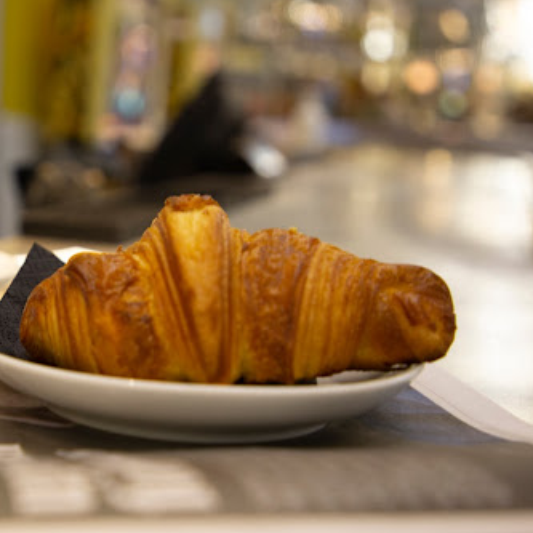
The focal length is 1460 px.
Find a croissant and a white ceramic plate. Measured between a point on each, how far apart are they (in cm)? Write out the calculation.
Croissant: pixel (234, 308), depth: about 48.4 cm
White ceramic plate: pixel (191, 399), depth: about 45.4 cm
Offset in the image plane: about 3.3 cm
Depth offset = 48.4 - 45.4 = 3.0 cm
Distance = sqrt(offset in the image plane^2 + depth offset^2) = sqrt(3.3^2 + 3.0^2) = 4.5 cm
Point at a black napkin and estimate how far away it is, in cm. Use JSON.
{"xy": [15, 304], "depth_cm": 55.7}
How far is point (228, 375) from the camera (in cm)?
48.5
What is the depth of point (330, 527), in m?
0.389
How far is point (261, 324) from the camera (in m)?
0.485
